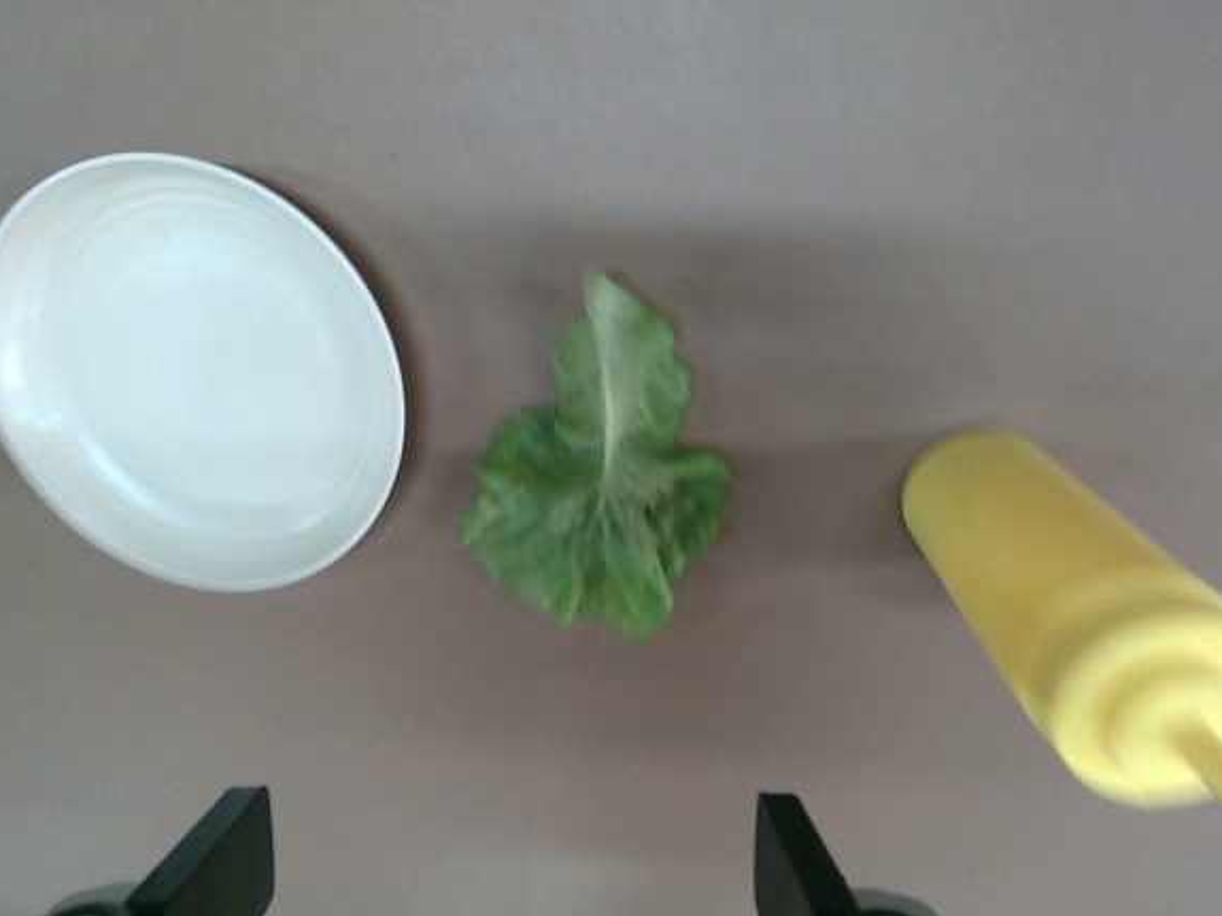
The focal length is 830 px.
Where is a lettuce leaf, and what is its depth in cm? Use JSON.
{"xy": [600, 470], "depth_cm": 37.2}
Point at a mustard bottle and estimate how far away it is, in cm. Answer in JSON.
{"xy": [1072, 617], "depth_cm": 23.9}
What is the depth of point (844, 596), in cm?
40.4
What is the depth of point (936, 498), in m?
0.341
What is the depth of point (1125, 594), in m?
0.234
